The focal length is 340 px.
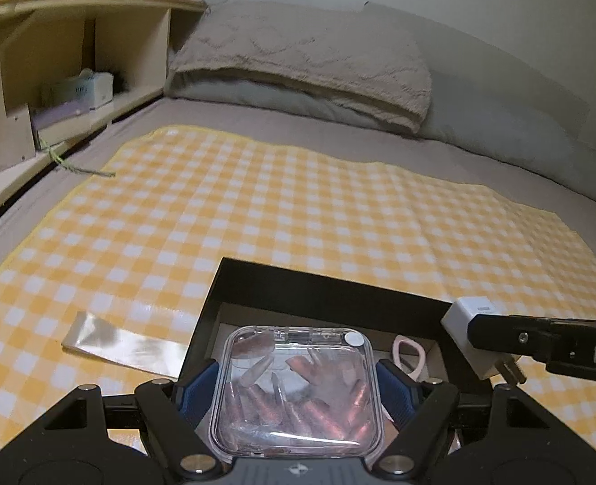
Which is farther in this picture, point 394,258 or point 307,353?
point 394,258

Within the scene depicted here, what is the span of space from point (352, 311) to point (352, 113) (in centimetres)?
75.6

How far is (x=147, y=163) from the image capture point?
489mm

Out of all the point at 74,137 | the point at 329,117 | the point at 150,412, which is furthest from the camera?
the point at 329,117

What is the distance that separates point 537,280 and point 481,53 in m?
1.077

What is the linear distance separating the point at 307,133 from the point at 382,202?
321mm

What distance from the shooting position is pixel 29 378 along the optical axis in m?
0.174

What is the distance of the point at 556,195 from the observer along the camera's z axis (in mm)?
837

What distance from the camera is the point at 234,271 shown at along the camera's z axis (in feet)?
0.805

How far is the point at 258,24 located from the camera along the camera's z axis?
30.62 inches

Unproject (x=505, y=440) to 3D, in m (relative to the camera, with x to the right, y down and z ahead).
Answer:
(0.047, 0.043, 0.055)

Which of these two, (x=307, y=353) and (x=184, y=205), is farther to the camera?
(x=184, y=205)

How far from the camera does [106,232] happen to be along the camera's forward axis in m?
0.334

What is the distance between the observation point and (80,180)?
414 millimetres

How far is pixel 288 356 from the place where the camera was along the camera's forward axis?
0.130 metres

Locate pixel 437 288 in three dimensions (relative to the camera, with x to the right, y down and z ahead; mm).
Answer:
(165, 51, 374)

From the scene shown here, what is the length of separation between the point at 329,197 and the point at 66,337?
1.346 ft

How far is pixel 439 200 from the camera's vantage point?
0.580m

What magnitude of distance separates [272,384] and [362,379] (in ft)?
0.114

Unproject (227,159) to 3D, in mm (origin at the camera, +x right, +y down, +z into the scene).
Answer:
(-119, -141, 552)

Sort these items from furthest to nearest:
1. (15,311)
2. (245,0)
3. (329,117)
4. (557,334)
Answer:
(245,0) → (329,117) → (15,311) → (557,334)

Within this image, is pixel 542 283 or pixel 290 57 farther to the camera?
pixel 290 57

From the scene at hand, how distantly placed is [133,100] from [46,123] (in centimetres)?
31.2
